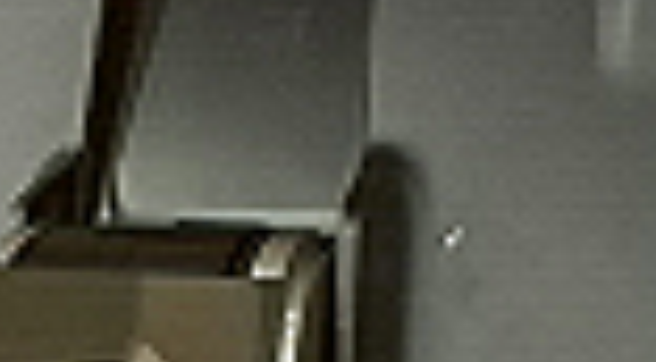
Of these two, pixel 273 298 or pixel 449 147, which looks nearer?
pixel 273 298

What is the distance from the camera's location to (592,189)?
400 millimetres

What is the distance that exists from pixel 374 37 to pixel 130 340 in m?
0.239

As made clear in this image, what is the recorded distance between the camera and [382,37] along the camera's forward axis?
1.469 feet

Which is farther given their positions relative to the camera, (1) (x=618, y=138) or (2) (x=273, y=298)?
(1) (x=618, y=138)

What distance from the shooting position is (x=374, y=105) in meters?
0.439

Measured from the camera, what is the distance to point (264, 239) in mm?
378

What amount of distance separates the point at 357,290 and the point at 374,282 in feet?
0.046

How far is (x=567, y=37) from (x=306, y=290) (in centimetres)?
20.0

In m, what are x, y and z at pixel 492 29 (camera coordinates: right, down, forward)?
(0.092, -0.084, 0.433)

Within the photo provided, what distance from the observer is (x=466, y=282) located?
15.81 inches

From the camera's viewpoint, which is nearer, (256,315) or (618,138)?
(256,315)

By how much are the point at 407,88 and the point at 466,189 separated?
0.068 m

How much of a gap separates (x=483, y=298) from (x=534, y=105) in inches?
4.32

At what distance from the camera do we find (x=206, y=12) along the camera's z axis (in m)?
0.536

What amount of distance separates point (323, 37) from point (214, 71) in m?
0.077

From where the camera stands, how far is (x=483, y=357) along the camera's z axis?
38.9cm

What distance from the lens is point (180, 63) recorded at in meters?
0.527

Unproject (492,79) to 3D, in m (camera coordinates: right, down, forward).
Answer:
(0.091, -0.055, 0.427)

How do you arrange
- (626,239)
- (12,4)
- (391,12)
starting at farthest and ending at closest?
(12,4) → (391,12) → (626,239)

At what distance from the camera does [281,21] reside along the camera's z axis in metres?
0.516

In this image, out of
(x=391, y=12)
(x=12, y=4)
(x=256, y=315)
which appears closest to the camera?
(x=256, y=315)

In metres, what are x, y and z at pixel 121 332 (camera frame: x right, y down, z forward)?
(-0.077, 0.057, 0.283)
